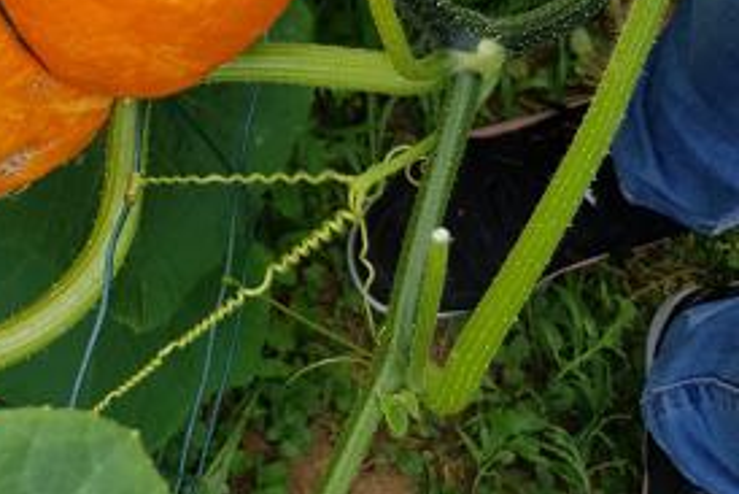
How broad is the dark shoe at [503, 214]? 100 mm
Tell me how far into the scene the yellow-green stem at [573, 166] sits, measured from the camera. 1006 mm
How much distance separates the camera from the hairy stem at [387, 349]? 1048 mm
